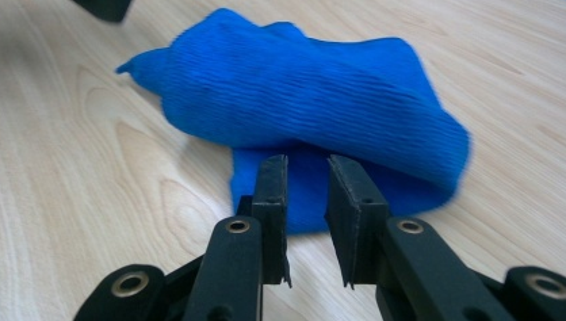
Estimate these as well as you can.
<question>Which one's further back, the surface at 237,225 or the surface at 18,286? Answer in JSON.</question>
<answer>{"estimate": "surface at 18,286"}</answer>
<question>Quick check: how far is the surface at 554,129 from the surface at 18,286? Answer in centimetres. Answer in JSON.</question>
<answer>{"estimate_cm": 32.7}</answer>
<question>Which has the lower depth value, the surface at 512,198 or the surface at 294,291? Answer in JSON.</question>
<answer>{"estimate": "surface at 294,291"}</answer>
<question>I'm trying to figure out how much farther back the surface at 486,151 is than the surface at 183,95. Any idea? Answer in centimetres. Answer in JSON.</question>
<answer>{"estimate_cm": 4.0}</answer>
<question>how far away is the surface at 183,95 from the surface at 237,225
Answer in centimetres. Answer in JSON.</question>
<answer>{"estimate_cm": 10.2}</answer>
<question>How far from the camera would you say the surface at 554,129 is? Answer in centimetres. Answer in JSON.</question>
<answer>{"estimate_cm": 20.7}</answer>
